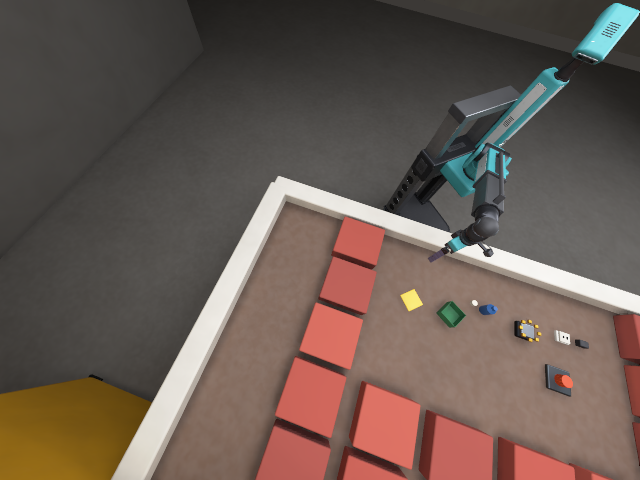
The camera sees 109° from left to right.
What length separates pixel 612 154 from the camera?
306.1cm

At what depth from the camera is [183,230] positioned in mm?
2212

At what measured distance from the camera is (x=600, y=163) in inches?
117.25

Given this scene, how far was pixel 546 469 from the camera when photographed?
0.98m

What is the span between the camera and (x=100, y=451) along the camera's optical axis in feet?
3.45

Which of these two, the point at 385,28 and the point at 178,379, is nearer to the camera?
the point at 178,379

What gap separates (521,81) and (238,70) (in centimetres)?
428.5

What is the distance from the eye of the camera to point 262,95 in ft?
9.93

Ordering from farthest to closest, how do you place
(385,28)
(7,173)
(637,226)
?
(385,28) → (637,226) → (7,173)

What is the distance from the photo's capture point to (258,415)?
41.70 inches

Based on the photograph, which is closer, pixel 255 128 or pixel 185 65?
pixel 255 128

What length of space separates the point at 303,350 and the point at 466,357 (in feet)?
2.87

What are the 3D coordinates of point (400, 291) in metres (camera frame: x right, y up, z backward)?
(0.469, -0.300, -1.334)

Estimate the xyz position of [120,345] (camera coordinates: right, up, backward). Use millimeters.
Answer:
(-1569, -830, -1802)

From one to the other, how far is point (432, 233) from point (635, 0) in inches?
240.61

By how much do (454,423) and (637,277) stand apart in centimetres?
302.8

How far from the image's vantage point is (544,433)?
43.75 inches

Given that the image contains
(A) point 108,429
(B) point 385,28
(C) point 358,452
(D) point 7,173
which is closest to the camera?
(C) point 358,452

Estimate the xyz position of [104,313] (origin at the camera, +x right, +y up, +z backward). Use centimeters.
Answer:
(-177.1, -60.4, -188.2)

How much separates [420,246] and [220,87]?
127.83 inches

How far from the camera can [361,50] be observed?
3.58 meters

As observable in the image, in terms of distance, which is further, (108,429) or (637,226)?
(637,226)

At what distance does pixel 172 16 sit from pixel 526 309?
4468 mm
